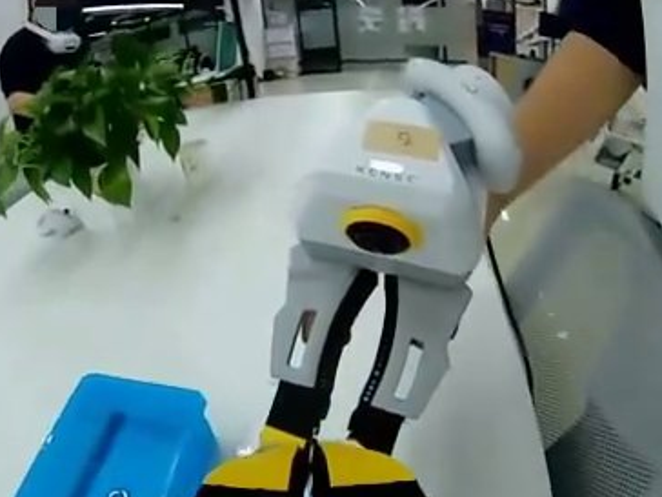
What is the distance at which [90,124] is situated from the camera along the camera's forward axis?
1.433 feet

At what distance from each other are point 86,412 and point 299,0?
6659 mm

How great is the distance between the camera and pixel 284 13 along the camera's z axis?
5507 millimetres

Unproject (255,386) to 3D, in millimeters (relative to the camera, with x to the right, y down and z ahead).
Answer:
(-66, 123, 321)

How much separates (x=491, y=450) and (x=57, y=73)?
2.578ft

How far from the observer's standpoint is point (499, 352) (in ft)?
1.094

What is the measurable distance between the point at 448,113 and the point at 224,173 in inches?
29.09

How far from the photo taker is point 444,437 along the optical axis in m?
0.264

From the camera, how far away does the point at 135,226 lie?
24.39 inches

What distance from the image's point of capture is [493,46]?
16.677 ft

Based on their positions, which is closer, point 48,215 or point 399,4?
point 48,215

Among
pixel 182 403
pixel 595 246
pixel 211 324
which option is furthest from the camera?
pixel 211 324

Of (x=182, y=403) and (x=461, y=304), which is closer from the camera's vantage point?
(x=461, y=304)

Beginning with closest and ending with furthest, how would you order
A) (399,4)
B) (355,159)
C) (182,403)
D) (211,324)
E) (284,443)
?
(355,159)
(284,443)
(182,403)
(211,324)
(399,4)

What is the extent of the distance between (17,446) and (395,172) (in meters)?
0.408

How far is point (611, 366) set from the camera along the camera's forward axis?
249 mm

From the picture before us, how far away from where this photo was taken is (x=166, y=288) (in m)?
0.457

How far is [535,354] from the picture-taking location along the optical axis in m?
0.337

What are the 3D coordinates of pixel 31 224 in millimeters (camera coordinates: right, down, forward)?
(-707, -68, 707)

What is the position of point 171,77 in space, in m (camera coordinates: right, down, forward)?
(-0.265, -0.297, 0.568)

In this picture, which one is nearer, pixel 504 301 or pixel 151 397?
pixel 151 397

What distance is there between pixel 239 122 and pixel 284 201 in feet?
2.431

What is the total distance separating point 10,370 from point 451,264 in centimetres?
49.3
